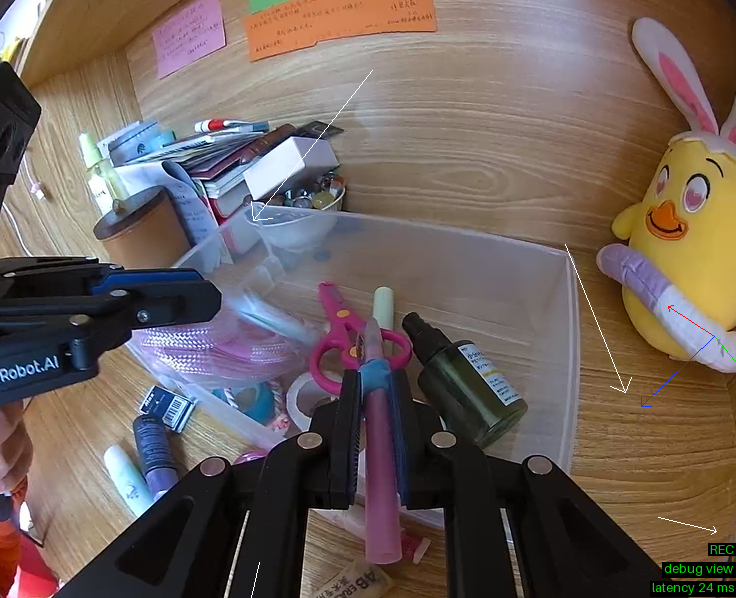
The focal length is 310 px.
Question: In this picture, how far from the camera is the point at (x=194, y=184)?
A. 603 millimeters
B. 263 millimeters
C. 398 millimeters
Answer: B

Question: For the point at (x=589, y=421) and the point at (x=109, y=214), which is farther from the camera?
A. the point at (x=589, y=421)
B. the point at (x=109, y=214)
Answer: B

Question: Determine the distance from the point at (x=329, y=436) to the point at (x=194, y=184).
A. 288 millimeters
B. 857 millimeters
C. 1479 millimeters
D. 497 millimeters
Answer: A

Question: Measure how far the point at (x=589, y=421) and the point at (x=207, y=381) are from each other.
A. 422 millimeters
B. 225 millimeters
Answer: B

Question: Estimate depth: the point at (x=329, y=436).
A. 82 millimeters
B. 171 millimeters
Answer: A

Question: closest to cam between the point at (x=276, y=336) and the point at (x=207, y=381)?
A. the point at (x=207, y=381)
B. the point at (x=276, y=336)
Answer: A

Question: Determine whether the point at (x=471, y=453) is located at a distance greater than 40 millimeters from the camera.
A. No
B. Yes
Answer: B

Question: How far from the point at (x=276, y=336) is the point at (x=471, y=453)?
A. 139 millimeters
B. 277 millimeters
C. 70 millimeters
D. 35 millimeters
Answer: A

